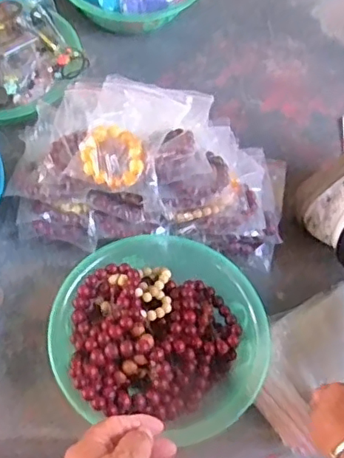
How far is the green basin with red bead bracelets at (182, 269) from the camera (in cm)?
65.2
